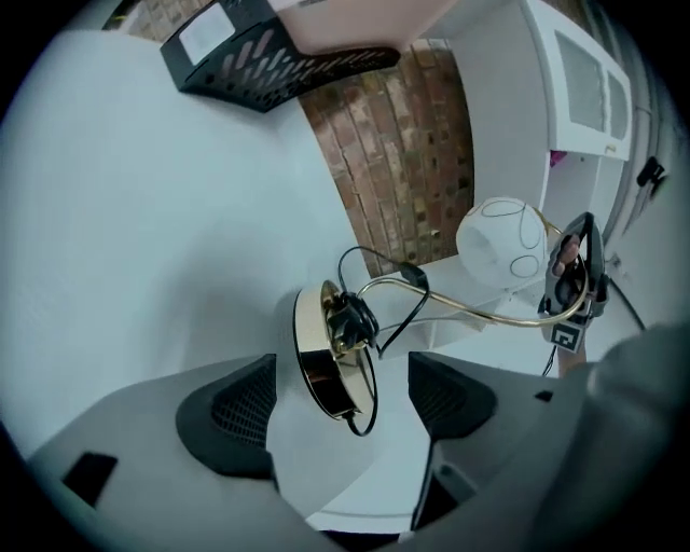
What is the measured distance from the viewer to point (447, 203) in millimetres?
514

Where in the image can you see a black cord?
(371, 314)

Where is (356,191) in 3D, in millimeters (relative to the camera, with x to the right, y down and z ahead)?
(35, -271, 495)

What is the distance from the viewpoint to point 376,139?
15.28 inches

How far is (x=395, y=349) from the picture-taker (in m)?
0.645

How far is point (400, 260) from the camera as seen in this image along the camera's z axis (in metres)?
0.691

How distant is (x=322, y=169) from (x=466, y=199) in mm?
525

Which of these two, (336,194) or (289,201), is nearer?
(289,201)

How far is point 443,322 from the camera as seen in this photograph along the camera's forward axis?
2.139ft

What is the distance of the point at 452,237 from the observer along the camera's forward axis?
2.004ft

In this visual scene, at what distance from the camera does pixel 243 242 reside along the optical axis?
173 millimetres

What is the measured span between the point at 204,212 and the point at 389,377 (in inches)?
31.52

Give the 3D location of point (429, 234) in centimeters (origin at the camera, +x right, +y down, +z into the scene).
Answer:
(33.9, -16.1, 60.5)

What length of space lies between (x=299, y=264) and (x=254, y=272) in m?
0.113

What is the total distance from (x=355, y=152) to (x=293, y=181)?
0.213 m

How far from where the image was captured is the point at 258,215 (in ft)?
0.685

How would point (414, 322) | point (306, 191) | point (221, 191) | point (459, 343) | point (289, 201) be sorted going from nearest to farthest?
point (221, 191) < point (289, 201) < point (306, 191) < point (414, 322) < point (459, 343)

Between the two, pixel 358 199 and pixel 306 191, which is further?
pixel 358 199
